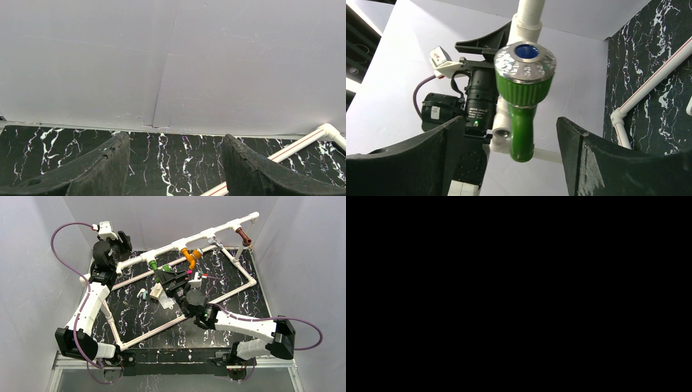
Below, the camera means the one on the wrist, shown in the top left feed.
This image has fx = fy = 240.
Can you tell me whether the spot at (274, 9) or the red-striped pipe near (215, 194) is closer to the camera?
spot at (274, 9)

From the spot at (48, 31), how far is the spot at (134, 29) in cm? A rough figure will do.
15

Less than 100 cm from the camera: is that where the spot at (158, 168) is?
Yes

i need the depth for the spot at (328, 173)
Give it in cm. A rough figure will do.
62

